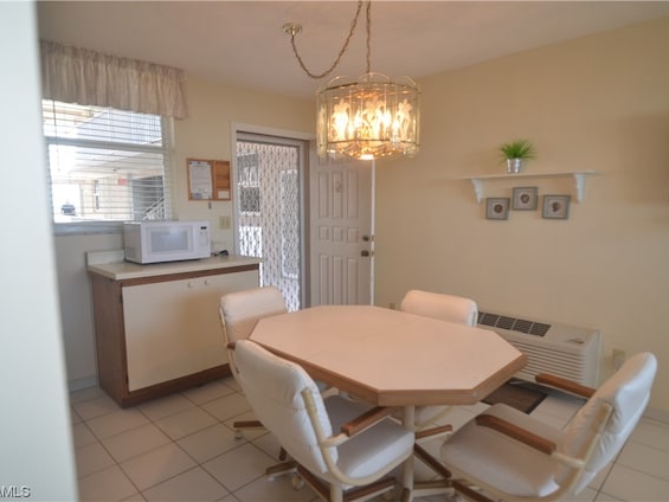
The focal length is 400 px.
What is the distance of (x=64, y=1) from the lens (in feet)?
6.73

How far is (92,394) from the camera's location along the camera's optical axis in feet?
9.47

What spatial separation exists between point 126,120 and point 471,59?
2.66 m

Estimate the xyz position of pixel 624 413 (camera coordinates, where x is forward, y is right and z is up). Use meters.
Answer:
(1.22, 0.87, -0.49)

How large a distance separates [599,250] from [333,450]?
226cm

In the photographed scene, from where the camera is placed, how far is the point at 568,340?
2708 millimetres

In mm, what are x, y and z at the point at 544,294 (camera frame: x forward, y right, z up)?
(2948, 1517, -313)

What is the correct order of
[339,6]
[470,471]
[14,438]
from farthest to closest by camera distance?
[339,6] → [470,471] → [14,438]

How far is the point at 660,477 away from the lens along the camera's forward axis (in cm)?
202

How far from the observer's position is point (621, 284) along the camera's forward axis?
261 centimetres

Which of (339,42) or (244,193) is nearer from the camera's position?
(339,42)

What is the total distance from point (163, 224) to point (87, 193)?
2.04 ft

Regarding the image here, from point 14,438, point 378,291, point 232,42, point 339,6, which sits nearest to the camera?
point 14,438

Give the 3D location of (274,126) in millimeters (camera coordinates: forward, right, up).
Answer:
(3894, -583, 1204)

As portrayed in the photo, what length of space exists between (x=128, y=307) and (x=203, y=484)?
1.22 metres

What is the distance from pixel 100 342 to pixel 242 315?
1340 millimetres

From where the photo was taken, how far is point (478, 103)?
317 centimetres

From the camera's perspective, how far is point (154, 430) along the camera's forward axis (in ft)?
8.02

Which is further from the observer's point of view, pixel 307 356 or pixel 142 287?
pixel 142 287

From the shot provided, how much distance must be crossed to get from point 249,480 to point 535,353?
2.05 m

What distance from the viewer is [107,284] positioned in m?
2.67

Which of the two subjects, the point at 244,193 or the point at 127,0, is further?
the point at 244,193

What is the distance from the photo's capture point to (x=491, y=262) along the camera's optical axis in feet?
10.5
